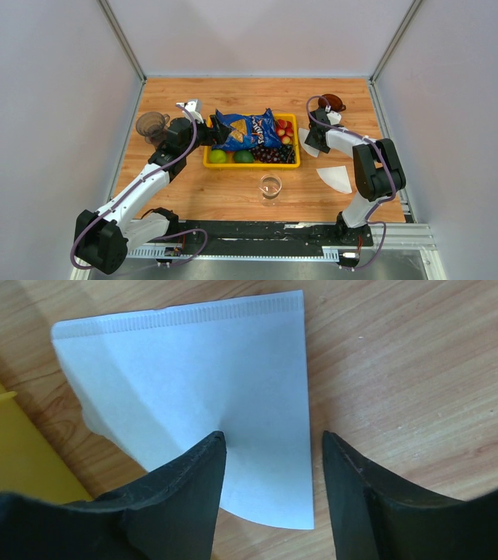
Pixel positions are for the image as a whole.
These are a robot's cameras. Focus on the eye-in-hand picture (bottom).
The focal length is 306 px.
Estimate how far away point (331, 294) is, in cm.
13.2
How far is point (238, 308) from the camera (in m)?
0.133
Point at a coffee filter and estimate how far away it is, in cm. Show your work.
Location: (211, 377)
Edges: (84, 421), (309, 409)
Size in pixels = sqrt((309 - 84)^2 + (421 - 409)^2) = 225 px
True size ≈ 11.2 cm
Distance = focal length * true size / size in pixels = 306 * 11.2 / 225 = 15.2 cm
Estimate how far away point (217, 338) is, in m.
0.137
